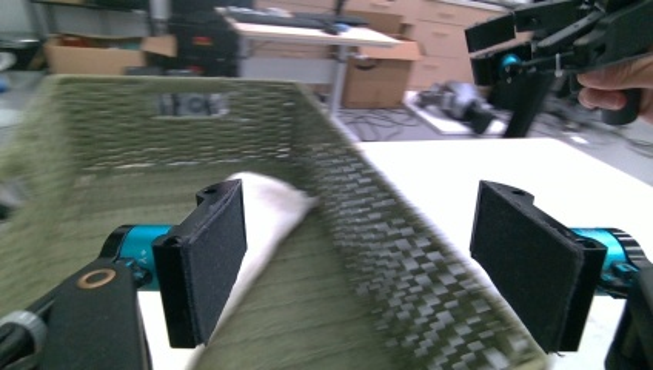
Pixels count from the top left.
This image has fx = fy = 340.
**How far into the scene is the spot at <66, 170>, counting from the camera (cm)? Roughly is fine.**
34 cm or so.

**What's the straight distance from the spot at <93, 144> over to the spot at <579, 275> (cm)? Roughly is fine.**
It comes to 45 cm.

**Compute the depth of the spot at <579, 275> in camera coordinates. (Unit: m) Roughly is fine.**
The camera is 0.07 m from the spot at <579, 275>.

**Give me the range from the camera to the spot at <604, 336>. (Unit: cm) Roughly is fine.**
That's 31 cm.

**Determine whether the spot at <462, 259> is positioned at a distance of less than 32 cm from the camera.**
yes

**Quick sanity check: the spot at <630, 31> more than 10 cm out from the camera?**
yes

